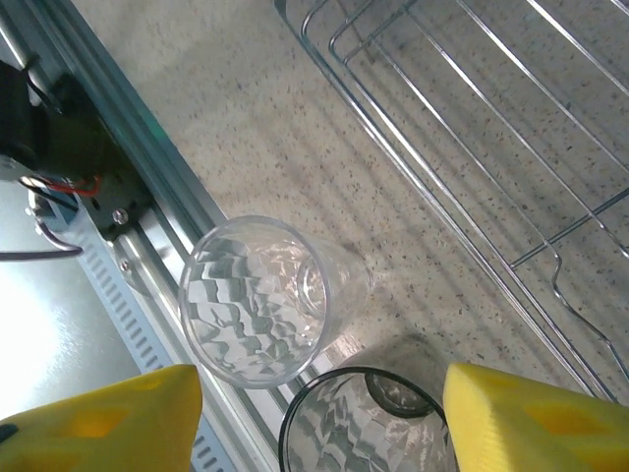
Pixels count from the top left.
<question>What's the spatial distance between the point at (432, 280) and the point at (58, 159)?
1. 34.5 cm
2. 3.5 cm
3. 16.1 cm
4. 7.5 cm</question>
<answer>1.</answer>
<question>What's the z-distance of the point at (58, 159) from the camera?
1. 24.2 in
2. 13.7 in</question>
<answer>2.</answer>
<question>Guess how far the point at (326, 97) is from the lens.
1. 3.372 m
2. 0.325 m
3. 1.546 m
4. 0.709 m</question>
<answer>2.</answer>
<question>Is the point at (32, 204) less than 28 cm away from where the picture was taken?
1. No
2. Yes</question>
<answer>1.</answer>
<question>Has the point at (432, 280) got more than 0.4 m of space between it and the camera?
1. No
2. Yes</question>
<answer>1.</answer>
